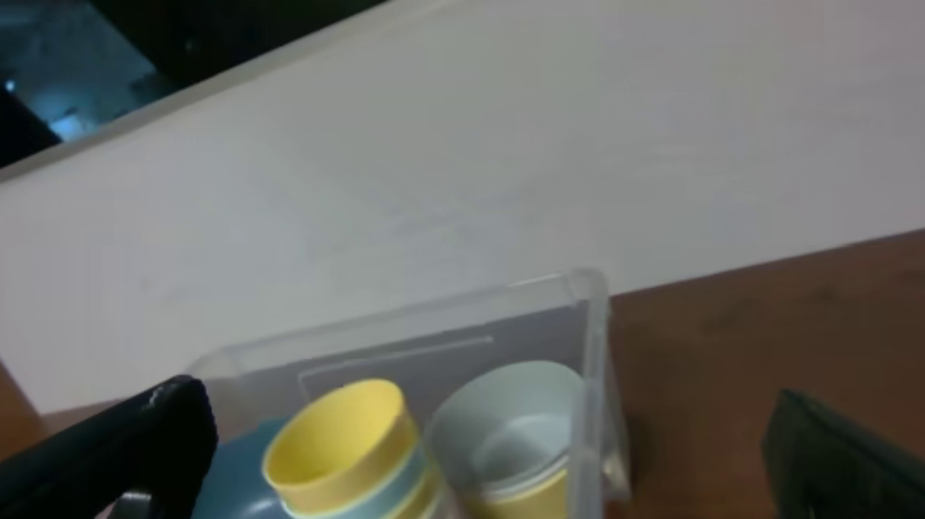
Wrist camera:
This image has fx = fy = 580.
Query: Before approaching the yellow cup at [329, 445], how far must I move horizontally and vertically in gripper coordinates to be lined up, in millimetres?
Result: Left: 82 mm and down: 166 mm.
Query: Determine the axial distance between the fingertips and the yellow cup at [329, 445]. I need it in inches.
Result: Approximately 6.2 in.
